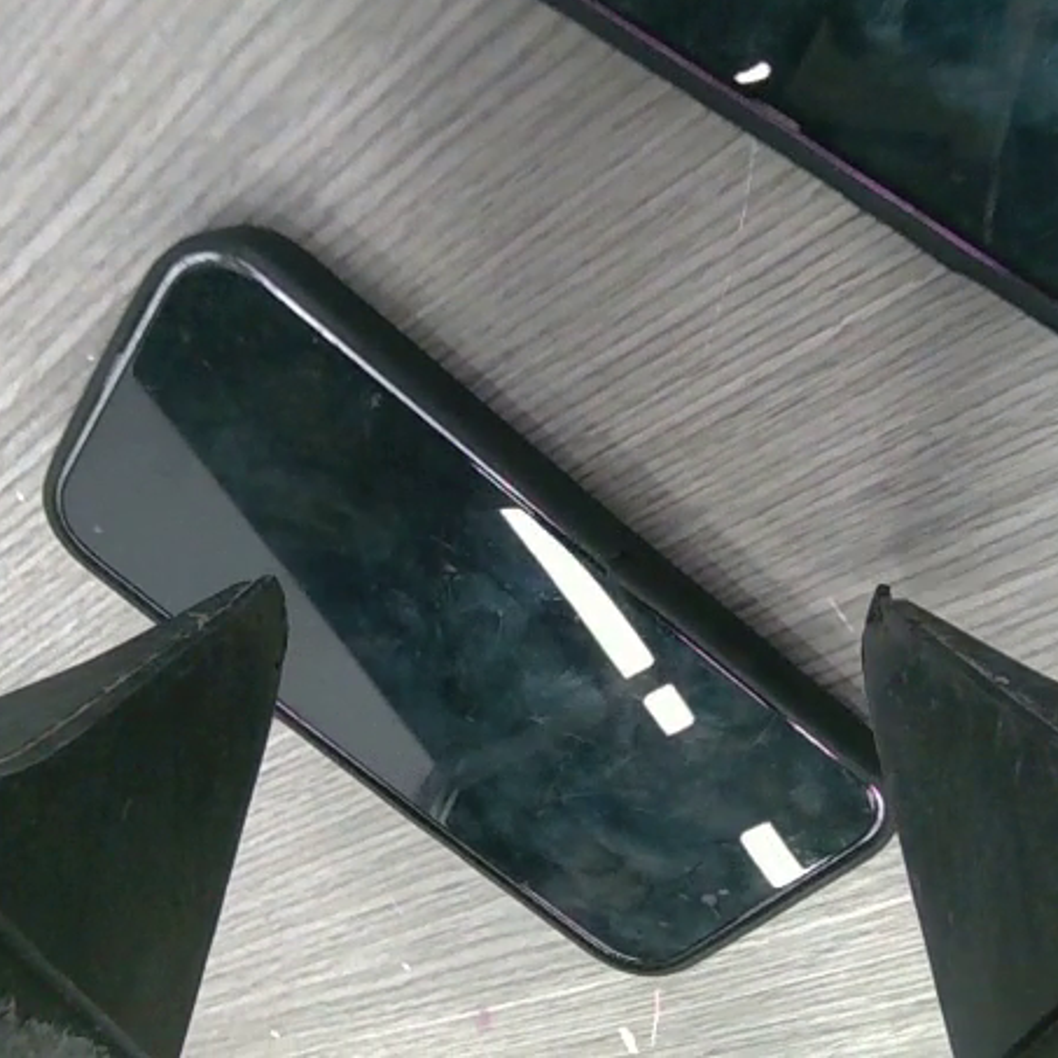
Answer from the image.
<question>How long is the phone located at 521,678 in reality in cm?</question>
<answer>About 15 centimeters</answer>
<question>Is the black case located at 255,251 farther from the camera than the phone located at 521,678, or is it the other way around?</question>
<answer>The phone</answer>
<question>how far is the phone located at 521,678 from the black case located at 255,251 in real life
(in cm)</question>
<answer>About 8 centimeters</answer>
